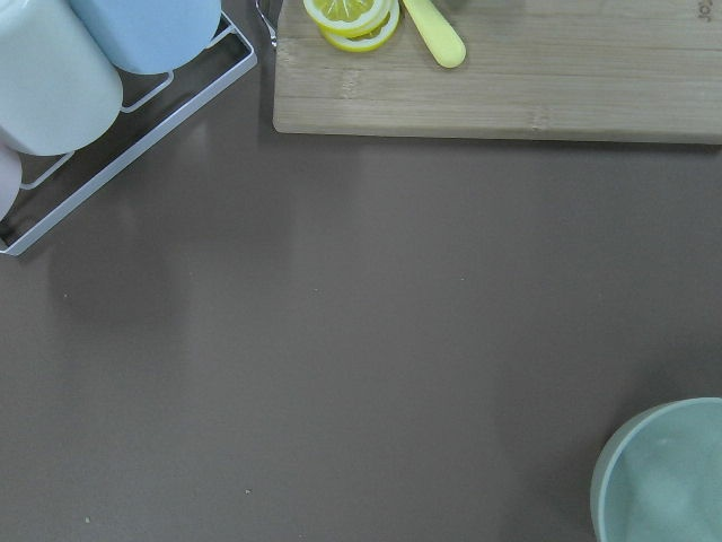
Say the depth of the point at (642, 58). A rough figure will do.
37 cm.

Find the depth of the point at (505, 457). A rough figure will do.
The point at (505, 457) sits about 36 cm away.

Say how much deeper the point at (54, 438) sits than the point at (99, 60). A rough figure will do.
Just about 8 cm.

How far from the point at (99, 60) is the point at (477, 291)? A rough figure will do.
It comes to 27 cm.

